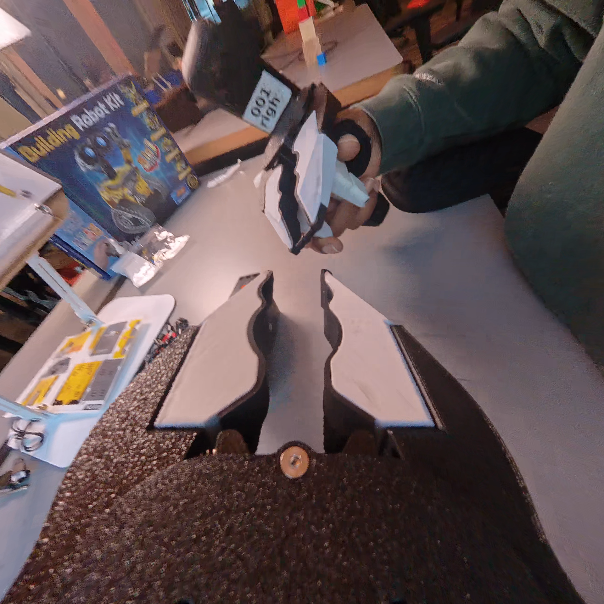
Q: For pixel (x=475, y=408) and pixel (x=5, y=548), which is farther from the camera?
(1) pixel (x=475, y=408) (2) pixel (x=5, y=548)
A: (2)
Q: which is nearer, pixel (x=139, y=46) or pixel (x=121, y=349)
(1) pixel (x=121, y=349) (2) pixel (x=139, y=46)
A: (1)
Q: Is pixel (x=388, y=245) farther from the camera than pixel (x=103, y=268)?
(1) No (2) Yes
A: (1)
